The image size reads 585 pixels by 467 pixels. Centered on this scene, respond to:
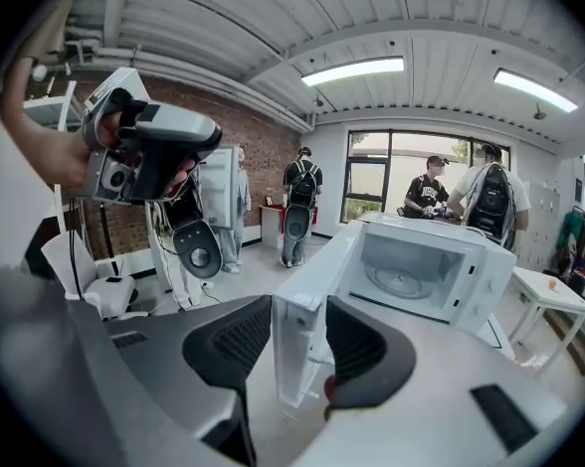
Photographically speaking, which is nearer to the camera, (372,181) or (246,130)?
(246,130)

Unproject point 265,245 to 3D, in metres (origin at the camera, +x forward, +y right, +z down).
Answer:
(2.954, -0.541, 0.247)

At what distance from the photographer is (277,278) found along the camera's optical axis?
6.485 feet

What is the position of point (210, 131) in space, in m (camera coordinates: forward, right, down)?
(0.117, -0.080, -0.096)

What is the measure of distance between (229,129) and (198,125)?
2.630 metres

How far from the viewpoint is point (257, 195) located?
2.842m

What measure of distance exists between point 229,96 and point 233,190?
174.4 centimetres

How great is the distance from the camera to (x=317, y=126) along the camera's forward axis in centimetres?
308.5

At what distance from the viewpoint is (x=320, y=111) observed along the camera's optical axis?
271.5 cm

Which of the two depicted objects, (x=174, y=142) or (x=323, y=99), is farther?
(x=323, y=99)

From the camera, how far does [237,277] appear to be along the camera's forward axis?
6.284 ft

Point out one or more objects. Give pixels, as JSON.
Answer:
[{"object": "round glass plate", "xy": [402, 282]}]

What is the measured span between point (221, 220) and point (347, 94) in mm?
2908

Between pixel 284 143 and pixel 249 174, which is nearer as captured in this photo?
pixel 249 174

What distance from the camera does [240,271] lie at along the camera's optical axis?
2.056m

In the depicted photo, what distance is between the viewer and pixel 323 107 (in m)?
2.532

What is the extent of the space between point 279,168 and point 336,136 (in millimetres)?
1513

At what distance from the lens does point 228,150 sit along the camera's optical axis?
4.021 ft
